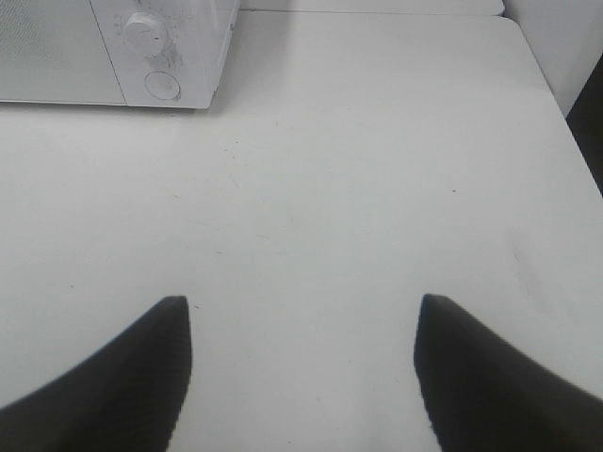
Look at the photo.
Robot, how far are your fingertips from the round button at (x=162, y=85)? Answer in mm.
438 mm
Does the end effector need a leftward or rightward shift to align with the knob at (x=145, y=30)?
left
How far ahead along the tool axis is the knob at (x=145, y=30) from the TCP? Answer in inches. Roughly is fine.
14 in
